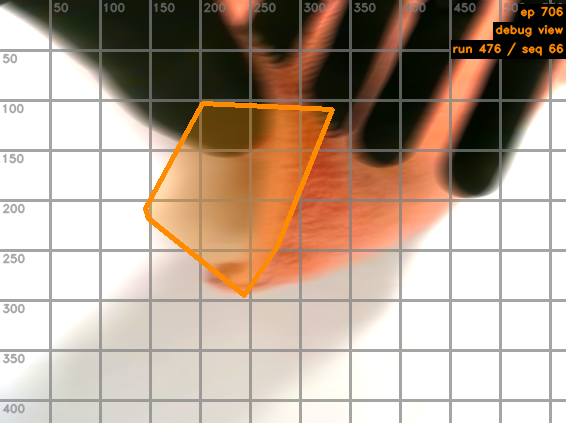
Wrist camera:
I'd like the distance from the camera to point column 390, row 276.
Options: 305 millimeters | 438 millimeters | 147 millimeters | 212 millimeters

212 millimeters

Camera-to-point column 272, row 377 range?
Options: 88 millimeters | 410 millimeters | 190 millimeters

190 millimeters

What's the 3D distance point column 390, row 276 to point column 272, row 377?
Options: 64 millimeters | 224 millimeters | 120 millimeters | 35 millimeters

64 millimeters

